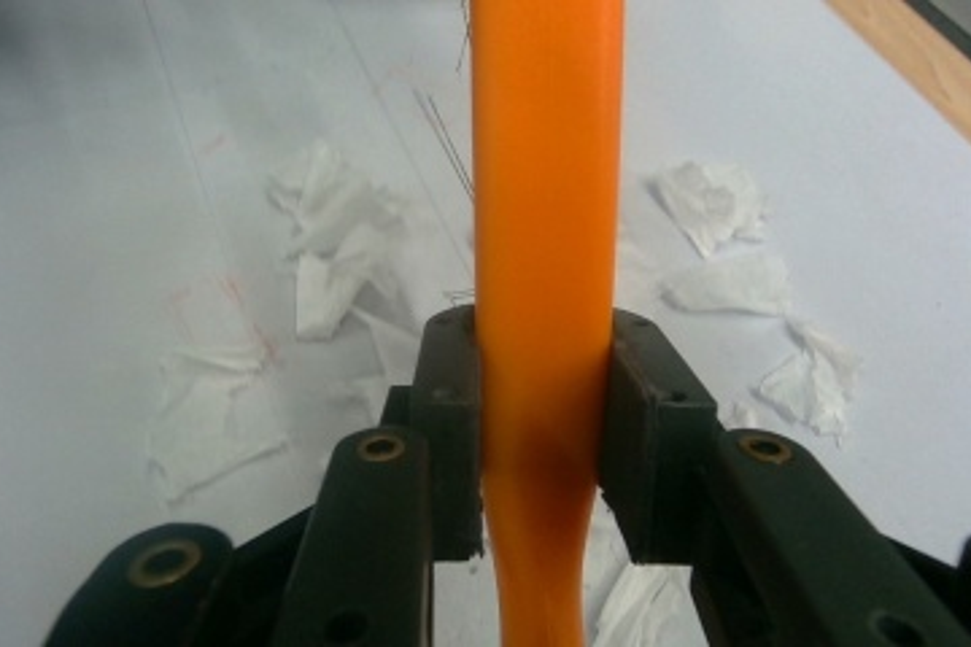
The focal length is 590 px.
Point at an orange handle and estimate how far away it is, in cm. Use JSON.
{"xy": [546, 44], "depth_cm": 8.0}
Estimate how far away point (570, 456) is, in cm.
9.5
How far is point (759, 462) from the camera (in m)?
0.068
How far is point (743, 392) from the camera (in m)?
0.239
